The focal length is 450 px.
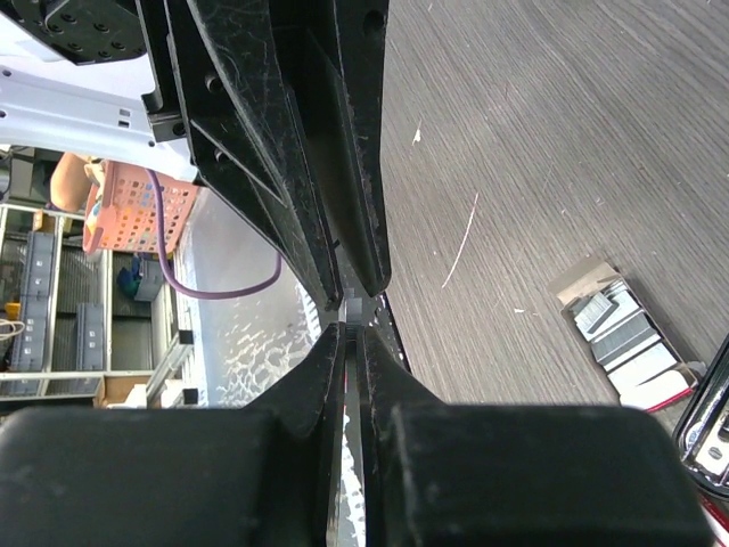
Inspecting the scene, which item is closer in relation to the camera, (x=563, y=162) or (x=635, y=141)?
(x=635, y=141)

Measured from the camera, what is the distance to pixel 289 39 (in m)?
0.141

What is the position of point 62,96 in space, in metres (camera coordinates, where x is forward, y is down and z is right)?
(0.386, -0.159, -0.258)

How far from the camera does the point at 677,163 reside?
0.238m

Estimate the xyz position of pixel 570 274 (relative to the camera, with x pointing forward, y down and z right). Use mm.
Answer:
(270, -3, 128)

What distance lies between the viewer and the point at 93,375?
343.8 centimetres

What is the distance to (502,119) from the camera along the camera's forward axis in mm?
333

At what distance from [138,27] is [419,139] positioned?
0.826 feet

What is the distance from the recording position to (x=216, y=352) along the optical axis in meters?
0.737

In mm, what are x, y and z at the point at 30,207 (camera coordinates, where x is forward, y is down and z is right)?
(3577, -572, -2653)

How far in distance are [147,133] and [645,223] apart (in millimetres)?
407

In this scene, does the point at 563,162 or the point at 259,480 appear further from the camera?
the point at 563,162

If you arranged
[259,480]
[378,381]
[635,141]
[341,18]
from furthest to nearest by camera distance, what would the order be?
[635,141] → [341,18] → [378,381] → [259,480]

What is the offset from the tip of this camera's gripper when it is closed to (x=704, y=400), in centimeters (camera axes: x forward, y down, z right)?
(6.1, 4.0, 16.6)

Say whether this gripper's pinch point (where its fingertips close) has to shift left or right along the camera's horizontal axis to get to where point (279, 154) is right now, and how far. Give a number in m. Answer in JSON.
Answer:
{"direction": "left", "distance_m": 0.020}

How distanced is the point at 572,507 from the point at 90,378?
159.82 inches

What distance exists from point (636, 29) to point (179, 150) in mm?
368

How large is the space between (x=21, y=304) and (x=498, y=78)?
420.4 centimetres

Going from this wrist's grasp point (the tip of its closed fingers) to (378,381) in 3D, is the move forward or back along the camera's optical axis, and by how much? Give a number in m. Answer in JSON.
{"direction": "back", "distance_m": 0.055}

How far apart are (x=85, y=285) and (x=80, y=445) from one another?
458.0cm

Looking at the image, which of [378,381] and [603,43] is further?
[603,43]

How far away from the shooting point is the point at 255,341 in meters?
0.624

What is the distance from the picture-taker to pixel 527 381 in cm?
29.6

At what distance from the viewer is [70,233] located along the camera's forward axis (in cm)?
409.9

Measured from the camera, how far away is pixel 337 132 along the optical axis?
137 millimetres

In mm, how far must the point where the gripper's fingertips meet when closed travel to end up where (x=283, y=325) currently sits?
429

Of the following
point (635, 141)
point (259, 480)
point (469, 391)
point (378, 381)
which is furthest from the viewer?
point (469, 391)
